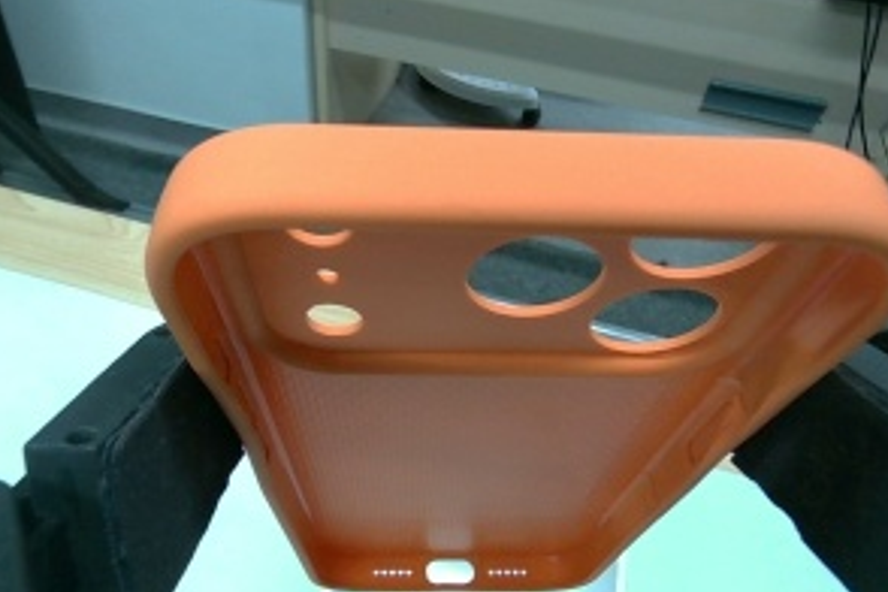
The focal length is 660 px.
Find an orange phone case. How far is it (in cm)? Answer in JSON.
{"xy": [514, 382], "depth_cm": 8.6}
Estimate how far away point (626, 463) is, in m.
0.112
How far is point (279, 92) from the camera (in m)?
1.488
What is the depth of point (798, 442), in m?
0.084
